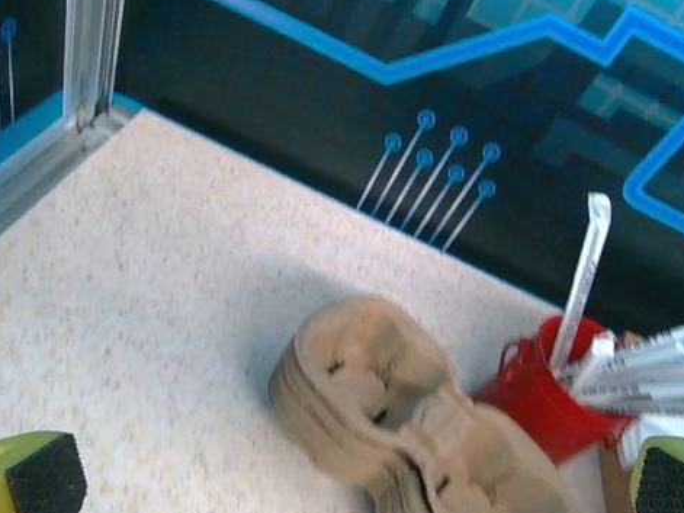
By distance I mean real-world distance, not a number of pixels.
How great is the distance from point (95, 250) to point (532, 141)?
0.414 metres

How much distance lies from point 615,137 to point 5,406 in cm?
54.5

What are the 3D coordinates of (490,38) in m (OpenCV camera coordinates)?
(0.132, -0.194, 0.500)

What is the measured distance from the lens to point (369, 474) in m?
0.358

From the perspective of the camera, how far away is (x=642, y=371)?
409mm

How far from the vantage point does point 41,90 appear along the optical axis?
21.94 inches

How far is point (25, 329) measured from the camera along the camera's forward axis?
400 millimetres

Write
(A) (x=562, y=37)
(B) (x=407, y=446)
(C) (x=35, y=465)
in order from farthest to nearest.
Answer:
(A) (x=562, y=37) → (B) (x=407, y=446) → (C) (x=35, y=465)

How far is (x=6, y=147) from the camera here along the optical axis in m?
0.521

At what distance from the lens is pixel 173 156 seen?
1.890 feet

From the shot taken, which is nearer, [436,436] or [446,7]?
[436,436]

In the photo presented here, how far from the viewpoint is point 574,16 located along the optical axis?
1.553 feet

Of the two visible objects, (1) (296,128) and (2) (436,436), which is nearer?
(2) (436,436)

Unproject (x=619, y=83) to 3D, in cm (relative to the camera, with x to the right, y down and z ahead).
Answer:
(24.8, -15.4, 49.9)

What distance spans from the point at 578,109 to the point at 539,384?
267mm

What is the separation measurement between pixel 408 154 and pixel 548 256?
197 mm

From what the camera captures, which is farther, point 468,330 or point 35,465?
point 468,330

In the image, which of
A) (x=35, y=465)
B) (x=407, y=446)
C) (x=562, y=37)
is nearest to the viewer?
(x=35, y=465)

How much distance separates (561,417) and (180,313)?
30.0 centimetres

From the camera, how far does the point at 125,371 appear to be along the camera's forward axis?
40.7 cm

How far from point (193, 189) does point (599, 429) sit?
409 millimetres

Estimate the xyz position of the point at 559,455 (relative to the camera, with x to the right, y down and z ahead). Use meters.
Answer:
(0.169, 0.154, 0.434)

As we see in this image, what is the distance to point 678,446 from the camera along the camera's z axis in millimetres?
82
